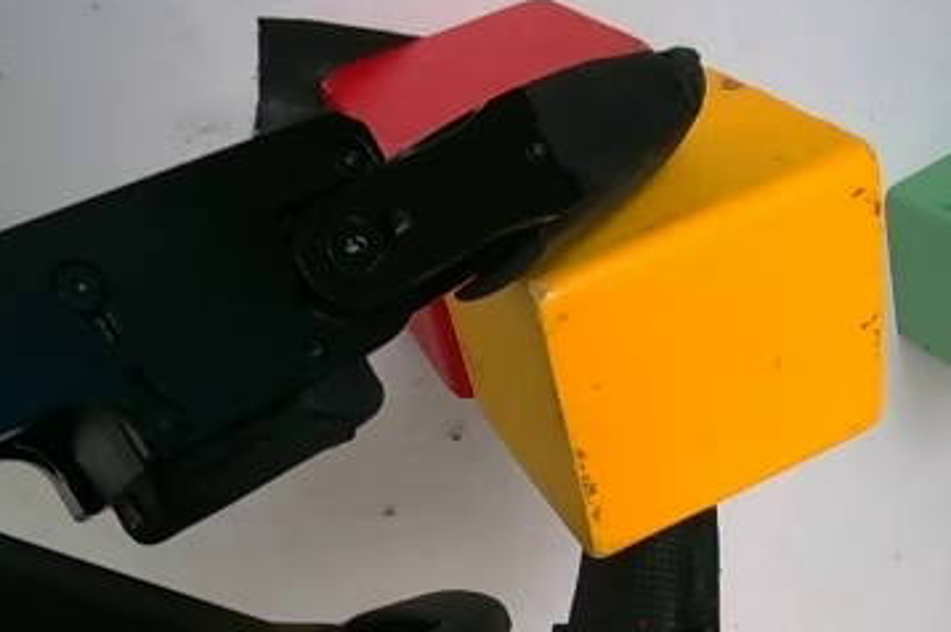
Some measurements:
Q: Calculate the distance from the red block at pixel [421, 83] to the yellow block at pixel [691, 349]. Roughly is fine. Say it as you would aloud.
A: seven centimetres
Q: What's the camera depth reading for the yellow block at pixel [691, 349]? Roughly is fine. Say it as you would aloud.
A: thirteen centimetres
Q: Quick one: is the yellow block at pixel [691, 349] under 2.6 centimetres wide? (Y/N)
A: N
